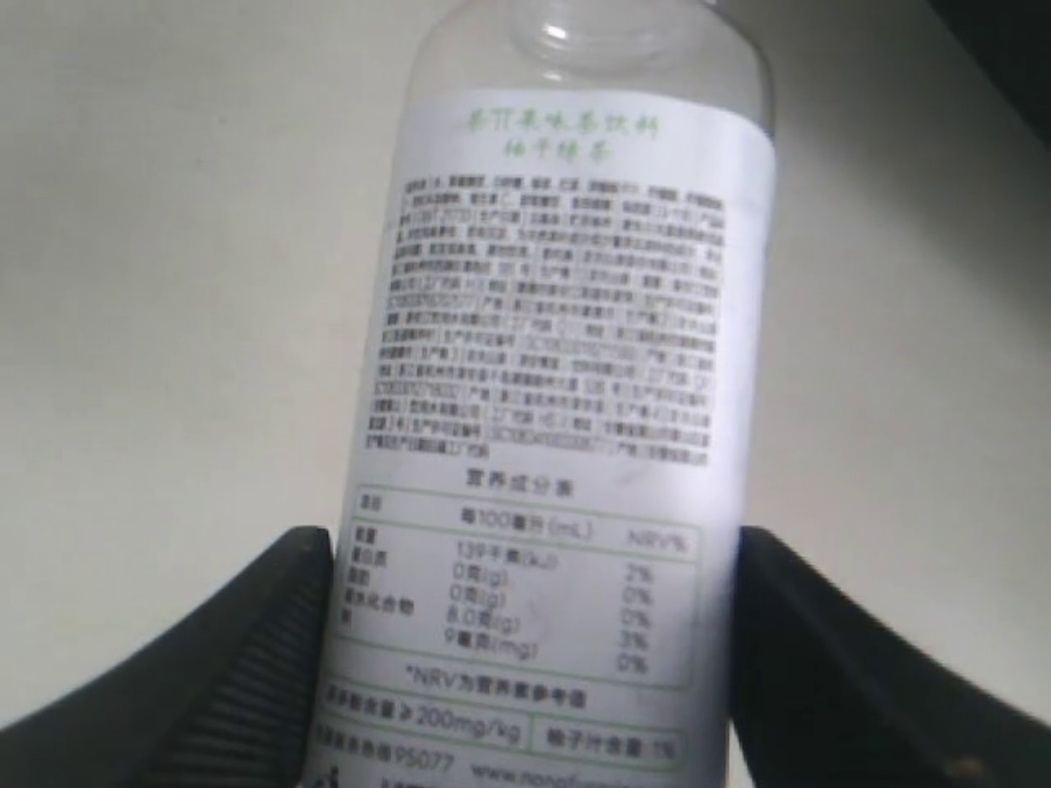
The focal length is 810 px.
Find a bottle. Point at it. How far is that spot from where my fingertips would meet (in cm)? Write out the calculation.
Where the fingertips would meet: pixel (519, 578), depth ~ 12.0 cm
Bottle: pixel (537, 550), depth ~ 9.8 cm
Ahead = object depth - fingertip depth = 9.8 - 12.0 = -2.2 cm
Right of the fingertips ~ 0.2 cm
Down from the fingertips ~ -0.9 cm
Distance = sqrt(ahead**2 + right**2 + down**2) = sqrt((-2.2)**2 + 0.2**2 + (-0.9)**2) = 2.4 cm
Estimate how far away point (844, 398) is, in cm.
30.2
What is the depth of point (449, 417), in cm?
10.3
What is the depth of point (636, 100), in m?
0.108
